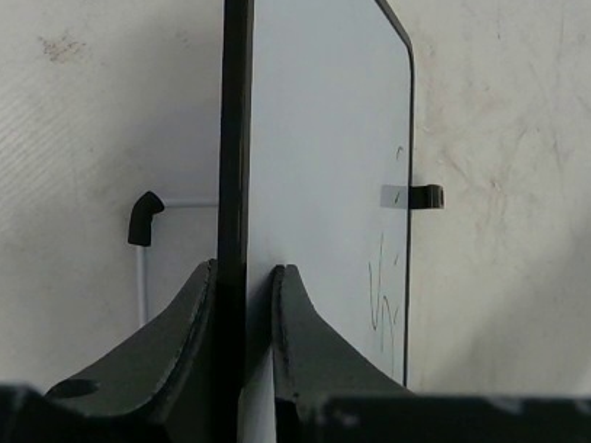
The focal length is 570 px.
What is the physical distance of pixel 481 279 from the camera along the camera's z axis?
369 mm

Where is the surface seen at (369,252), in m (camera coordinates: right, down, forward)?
(0.031, 0.013, 0.246)

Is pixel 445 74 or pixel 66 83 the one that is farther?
pixel 445 74

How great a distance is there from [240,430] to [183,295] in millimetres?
32

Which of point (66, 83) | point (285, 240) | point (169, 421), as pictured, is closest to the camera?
point (169, 421)

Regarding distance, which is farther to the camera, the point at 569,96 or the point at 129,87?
the point at 569,96

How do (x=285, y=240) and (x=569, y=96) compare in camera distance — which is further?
(x=569, y=96)

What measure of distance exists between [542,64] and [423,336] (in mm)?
202

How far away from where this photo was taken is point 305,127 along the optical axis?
0.555 ft

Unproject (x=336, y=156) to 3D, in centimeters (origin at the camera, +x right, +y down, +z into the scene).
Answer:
(1.4, -2.3, 19.9)

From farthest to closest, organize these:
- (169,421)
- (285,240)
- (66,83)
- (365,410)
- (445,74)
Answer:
1. (445,74)
2. (66,83)
3. (285,240)
4. (169,421)
5. (365,410)

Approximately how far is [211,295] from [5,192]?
16.7cm

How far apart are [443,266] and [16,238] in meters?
0.241

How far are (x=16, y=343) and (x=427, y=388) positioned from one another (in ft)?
0.765

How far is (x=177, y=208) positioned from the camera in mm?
279

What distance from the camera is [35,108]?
0.248m

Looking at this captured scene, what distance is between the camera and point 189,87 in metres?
0.280

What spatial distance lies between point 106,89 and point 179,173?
5.2cm

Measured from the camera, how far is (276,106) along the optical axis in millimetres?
147

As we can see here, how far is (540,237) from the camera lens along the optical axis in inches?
15.50

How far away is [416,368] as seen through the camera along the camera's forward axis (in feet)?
1.137

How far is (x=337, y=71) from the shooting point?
19.7cm

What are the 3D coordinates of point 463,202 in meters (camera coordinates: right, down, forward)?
(0.105, -0.012, 0.362)
